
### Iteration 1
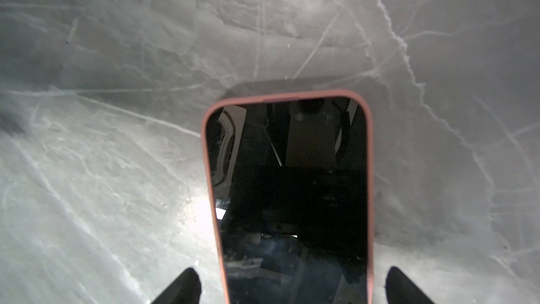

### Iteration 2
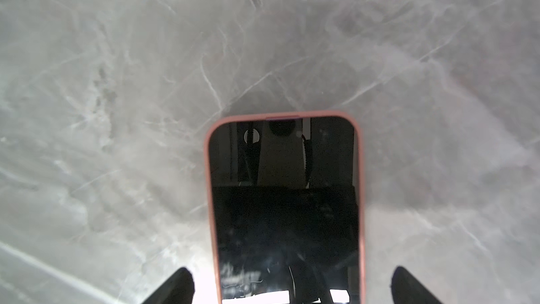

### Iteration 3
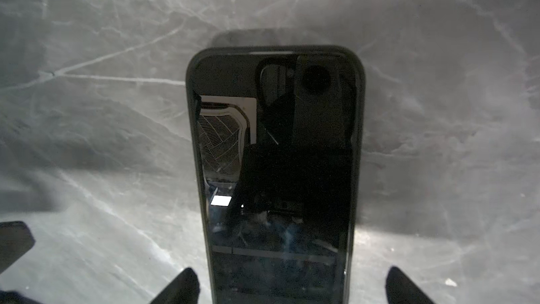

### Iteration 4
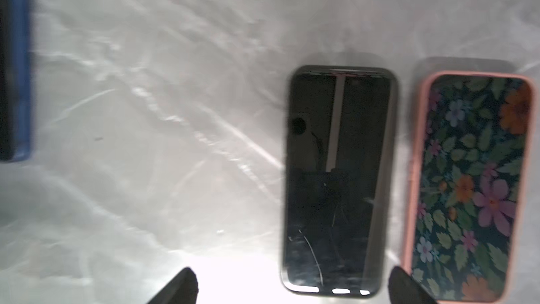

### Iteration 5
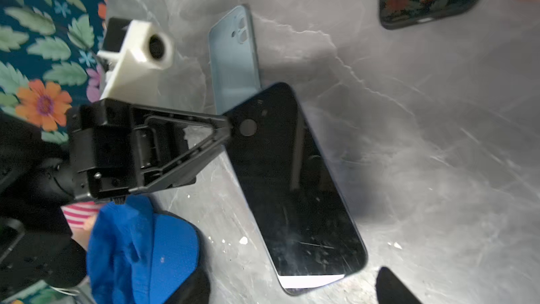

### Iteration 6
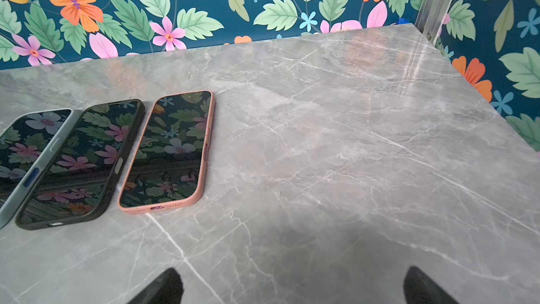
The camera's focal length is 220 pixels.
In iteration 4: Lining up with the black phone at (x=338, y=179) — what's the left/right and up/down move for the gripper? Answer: Right: 36 millimeters, up: 1 millimeter.
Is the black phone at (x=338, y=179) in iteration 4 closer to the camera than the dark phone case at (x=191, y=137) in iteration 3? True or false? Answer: False.
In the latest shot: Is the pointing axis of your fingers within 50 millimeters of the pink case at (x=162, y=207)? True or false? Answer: False.
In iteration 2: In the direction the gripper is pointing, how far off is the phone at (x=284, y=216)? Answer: 29 millimeters.
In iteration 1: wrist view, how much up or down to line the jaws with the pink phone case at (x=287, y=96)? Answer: Up: 62 millimeters.
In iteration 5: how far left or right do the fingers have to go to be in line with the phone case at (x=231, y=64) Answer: Left: 76 millimeters.
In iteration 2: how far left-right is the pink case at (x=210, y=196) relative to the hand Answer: Left: 40 millimeters.
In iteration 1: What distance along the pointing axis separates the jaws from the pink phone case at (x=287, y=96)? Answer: 43 millimeters.
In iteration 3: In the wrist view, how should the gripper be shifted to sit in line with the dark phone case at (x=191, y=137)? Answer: Left: 44 millimeters, up: 46 millimeters.
